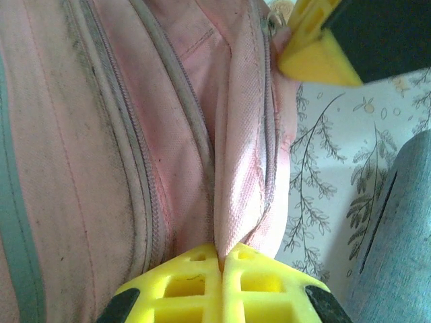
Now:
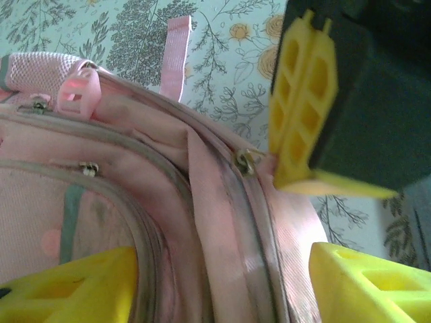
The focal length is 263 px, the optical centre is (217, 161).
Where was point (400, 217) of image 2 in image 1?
[364, 194]
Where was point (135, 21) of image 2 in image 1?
out of view
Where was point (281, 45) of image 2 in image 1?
moved
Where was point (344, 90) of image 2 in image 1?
moved
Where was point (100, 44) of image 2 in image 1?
out of view
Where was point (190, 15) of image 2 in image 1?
out of view
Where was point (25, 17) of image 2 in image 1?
out of view
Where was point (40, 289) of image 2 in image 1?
on the gripper
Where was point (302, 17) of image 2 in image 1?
out of view
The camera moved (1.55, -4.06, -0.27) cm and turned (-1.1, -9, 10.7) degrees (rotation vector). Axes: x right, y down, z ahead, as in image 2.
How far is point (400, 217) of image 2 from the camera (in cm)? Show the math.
In image 1: (364, 194)
Lens distortion: small
Corrected for the turn = (364, 194) rotated by (1.1, 9, -10.7) degrees = (427, 157)
Shift in y = 157 − 217 = -60 px
Pixels from centre = 157 − 161 = -4 px
Depth = (focal length × move down − pixels from centre × move ahead) / shift = (263 × (-4.06) − (-4) × (-0.27)) / (-60) = (-1067.78 − 1.08) / (-60) = -1068.86 / (-60) = 17.8 cm
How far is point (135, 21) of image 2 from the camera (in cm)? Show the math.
In image 1: out of view, so can't triangulate
Depth by eye ≈ 29.7 cm
